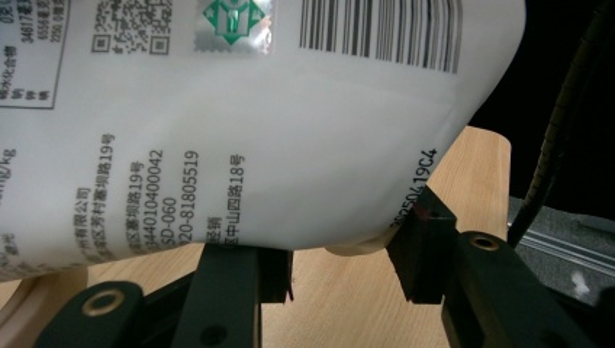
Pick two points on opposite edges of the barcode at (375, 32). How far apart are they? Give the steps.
Real size ≈ 3.1 cm
Edges: (301, 28), (460, 37)
Apparent size = √((460 − 301)² + (37 − 28)²) = 159 px
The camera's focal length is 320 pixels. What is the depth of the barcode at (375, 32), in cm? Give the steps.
Distance from the camera = focal length × real size / apparent size = 320 × 3.1 / 159 = 6.2 cm
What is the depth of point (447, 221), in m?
0.07
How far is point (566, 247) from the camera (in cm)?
100.5
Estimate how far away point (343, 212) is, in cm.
6.8
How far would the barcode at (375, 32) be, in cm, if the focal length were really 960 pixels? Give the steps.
Distance from the camera = focal length × real size / apparent size = 960 × 3.1 / 159 = 18.7 cm
